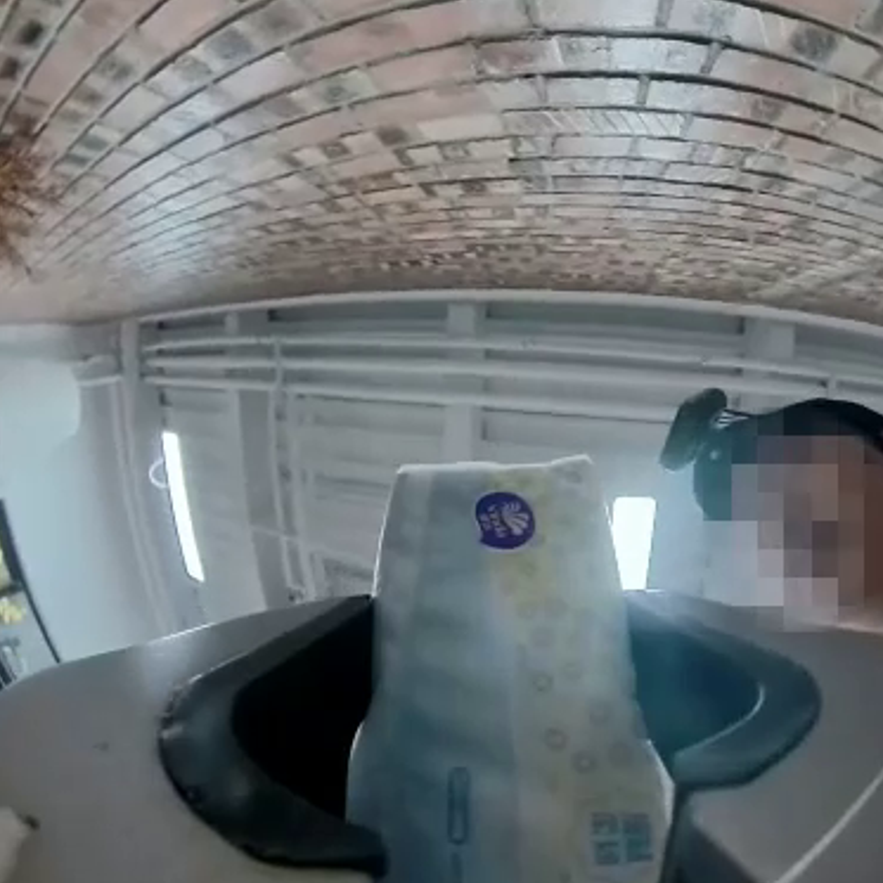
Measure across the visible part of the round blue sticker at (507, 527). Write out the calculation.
Physical span ≈ 1.6 cm
Opposite edges: (498, 491), (513, 548)
Span in pixels = √((513 − 498)² + (548 − 491)²) = 59 px
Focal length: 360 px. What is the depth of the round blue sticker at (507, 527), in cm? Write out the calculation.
Depth = focal length × physical span ÷ span in pixels = 360 × 1.6 ÷ 59 = 9.8 cm
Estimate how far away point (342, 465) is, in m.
2.435
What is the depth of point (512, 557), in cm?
9.1
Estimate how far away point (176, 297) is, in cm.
153.6
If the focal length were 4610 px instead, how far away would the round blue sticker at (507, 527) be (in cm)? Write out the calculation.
Depth = focal length × physical span ÷ span in pixels = 4610 × 1.6 ÷ 59 = 125.0 cm
